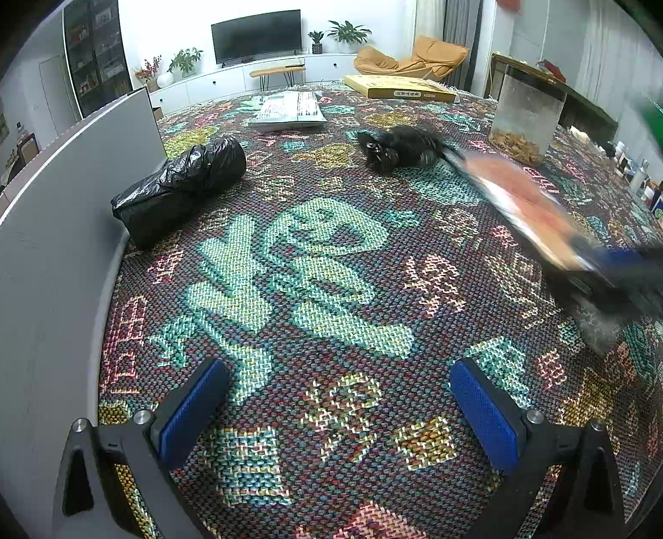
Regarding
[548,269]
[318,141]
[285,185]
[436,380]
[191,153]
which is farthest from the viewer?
[318,141]

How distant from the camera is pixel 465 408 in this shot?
0.081m

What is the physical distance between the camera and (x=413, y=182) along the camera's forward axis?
7.50 inches

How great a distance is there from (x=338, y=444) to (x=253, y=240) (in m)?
0.118

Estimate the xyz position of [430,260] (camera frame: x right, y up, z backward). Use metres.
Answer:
(0.056, 0.006, -0.142)

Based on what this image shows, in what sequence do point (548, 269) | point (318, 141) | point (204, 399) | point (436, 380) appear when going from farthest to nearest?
point (318, 141) > point (548, 269) > point (436, 380) > point (204, 399)

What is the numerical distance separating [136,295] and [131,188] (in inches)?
2.85

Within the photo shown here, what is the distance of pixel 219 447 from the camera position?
81 millimetres

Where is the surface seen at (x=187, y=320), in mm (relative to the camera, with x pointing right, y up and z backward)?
(-74, -25, -119)

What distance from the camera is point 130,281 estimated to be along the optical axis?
135 mm

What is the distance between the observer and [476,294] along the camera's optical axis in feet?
0.414

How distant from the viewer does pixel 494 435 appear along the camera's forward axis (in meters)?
0.059

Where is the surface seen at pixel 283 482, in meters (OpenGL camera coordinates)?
(-0.019, -0.079, -0.074)

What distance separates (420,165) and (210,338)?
20.2 cm

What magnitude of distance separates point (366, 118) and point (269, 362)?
0.962 feet

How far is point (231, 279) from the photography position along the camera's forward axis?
134 millimetres

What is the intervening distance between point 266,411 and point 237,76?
8.991ft

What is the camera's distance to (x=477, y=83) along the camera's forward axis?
1674 millimetres

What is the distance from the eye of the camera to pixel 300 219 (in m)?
0.163

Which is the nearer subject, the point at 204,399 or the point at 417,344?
the point at 204,399

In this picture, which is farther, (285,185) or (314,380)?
(285,185)

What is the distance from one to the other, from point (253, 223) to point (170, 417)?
0.126m

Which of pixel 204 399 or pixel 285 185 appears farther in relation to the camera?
pixel 285 185
